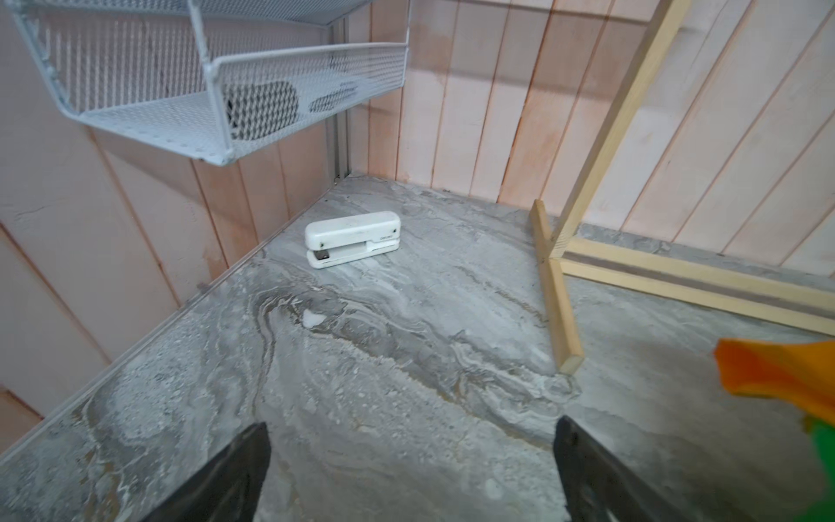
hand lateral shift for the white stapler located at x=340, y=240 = Left by 72 mm.
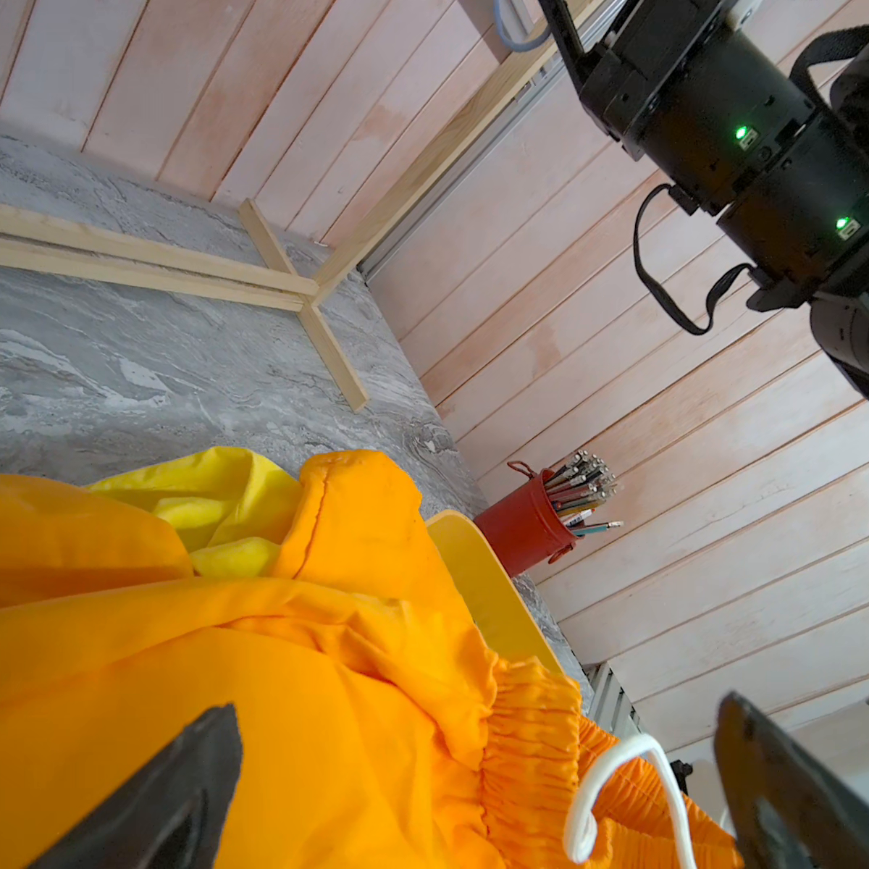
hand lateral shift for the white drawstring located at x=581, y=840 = Right by 35 mm.
